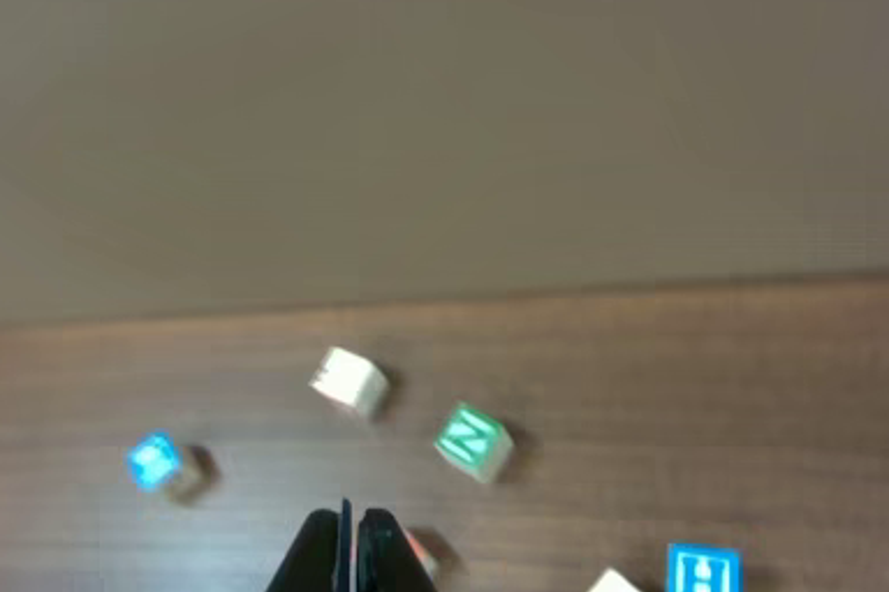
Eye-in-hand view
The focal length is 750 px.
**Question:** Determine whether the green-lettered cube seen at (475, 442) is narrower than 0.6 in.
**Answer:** no

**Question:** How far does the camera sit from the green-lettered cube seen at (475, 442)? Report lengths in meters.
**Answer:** approximately 0.419 m

